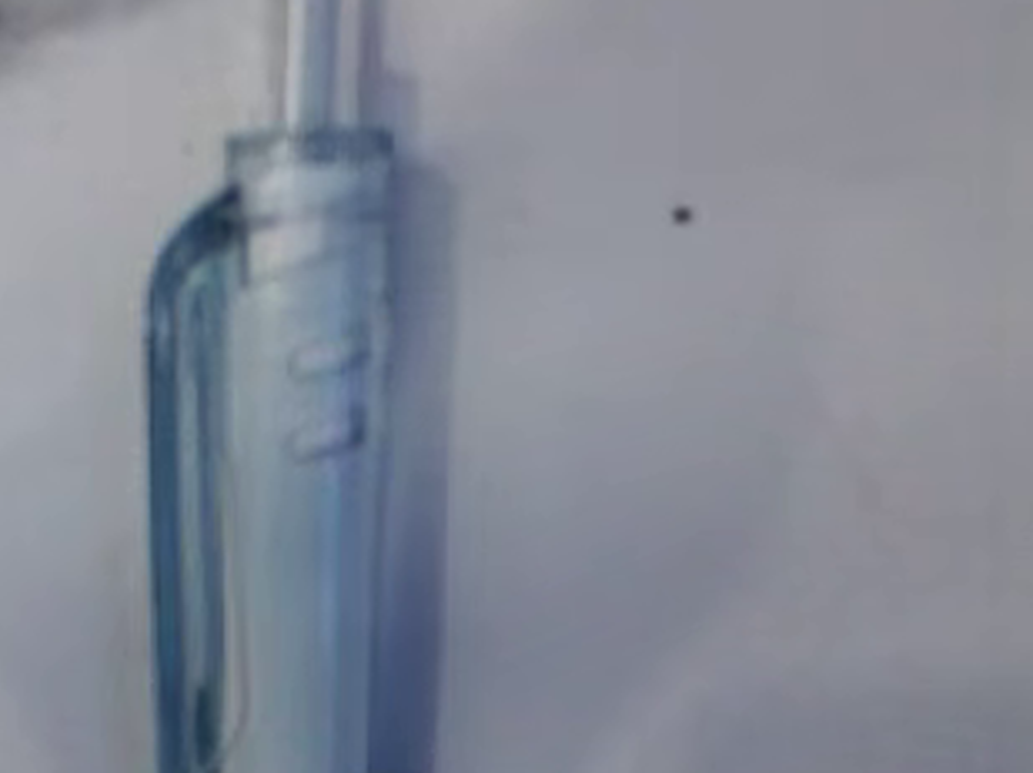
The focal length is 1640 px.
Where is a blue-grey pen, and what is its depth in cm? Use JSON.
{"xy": [269, 312], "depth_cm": 10.2}
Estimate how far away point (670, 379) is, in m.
0.11
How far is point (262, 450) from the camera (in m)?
0.10
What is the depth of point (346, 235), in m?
0.10
